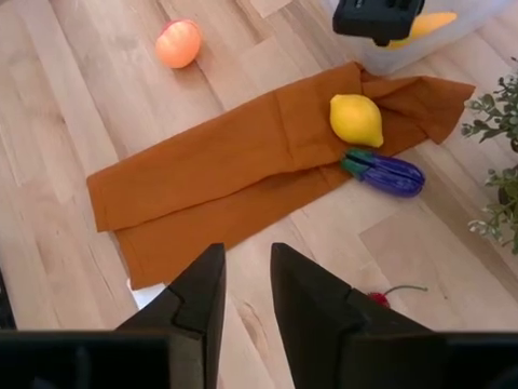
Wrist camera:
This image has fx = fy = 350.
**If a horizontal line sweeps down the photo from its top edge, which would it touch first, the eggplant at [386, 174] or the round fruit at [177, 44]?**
The round fruit.

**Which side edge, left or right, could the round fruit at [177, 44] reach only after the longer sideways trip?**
Right.

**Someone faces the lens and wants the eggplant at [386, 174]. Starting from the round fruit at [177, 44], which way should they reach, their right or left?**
Left.

